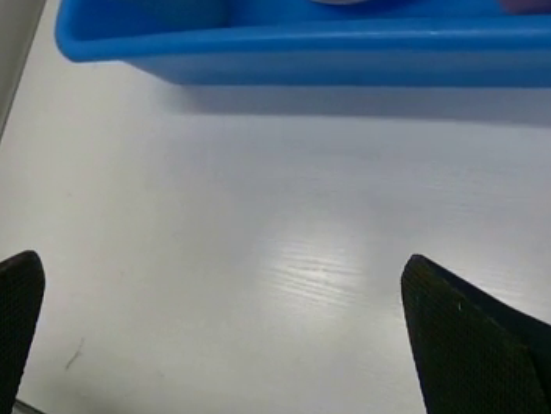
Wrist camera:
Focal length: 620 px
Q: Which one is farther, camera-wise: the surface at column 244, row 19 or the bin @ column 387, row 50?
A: surface at column 244, row 19
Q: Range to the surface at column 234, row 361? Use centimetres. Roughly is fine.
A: 57
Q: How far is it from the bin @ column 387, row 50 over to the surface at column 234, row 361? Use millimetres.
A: 314
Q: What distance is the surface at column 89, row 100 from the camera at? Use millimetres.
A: 766
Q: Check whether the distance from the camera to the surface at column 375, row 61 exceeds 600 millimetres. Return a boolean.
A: false
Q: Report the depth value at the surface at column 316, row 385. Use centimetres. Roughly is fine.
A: 52
